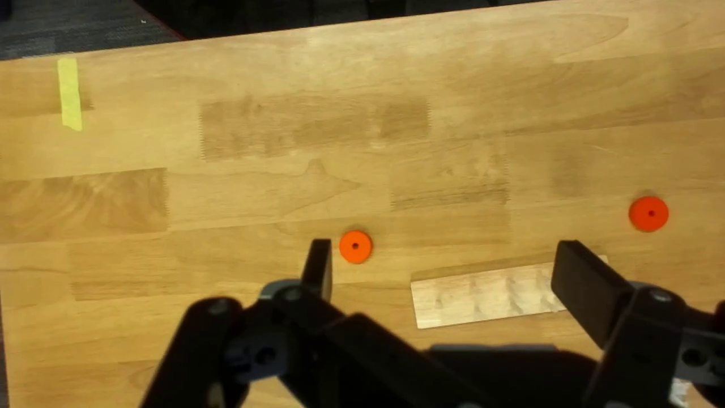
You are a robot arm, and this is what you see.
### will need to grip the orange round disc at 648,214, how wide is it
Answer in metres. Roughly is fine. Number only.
0.04

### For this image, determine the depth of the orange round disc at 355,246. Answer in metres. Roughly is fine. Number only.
0.48

